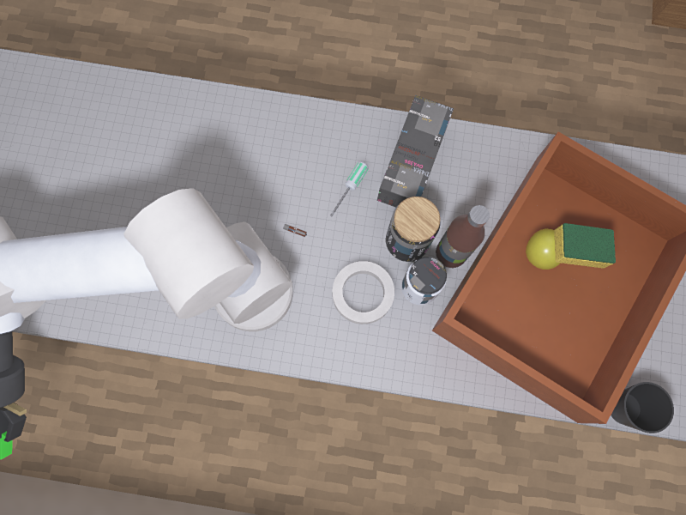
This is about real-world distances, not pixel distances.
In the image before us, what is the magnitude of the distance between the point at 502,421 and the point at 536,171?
34.95 inches

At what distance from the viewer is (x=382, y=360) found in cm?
115.5

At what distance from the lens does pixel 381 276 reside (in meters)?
1.167

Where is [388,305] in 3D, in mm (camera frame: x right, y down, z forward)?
(80, 85, 1154)

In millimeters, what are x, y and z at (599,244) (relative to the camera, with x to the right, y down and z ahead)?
(441, -23, 1108)

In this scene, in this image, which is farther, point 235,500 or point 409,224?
point 235,500

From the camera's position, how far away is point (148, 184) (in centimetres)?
122.5

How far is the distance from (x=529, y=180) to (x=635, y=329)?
31.1 cm

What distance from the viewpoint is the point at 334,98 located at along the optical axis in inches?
78.31

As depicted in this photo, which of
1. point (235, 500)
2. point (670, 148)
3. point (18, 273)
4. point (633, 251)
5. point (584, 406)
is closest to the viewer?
point (18, 273)

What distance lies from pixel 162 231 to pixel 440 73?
147.5 cm

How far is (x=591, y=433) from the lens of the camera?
5.788 feet

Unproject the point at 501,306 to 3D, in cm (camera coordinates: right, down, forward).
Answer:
(28.9, 9.0, 117.9)

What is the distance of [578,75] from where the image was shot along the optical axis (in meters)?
2.026

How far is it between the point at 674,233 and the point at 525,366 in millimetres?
407

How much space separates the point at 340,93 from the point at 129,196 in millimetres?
954

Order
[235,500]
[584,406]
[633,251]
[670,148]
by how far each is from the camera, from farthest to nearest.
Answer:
1. [670,148]
2. [235,500]
3. [633,251]
4. [584,406]

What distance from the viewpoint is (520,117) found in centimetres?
198.7

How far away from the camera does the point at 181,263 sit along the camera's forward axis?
0.738 meters

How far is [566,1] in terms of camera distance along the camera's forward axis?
2089mm

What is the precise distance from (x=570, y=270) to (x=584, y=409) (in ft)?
0.923

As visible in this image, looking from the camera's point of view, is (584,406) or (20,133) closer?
(584,406)

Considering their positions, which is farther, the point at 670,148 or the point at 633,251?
the point at 670,148
